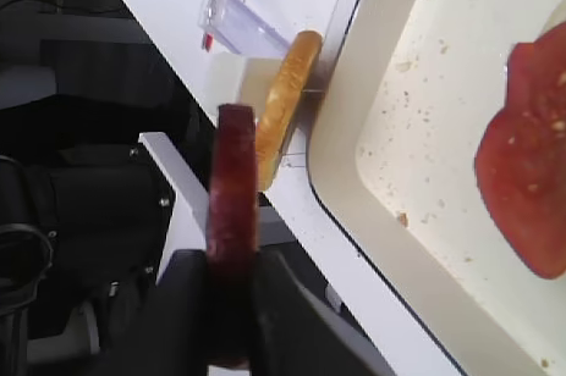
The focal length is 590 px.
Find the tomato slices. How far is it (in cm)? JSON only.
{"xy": [550, 165], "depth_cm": 18.6}
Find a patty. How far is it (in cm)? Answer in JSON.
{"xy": [235, 213], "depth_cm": 11.0}
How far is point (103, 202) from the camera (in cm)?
45.2
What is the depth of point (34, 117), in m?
1.869
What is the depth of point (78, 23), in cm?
170.4
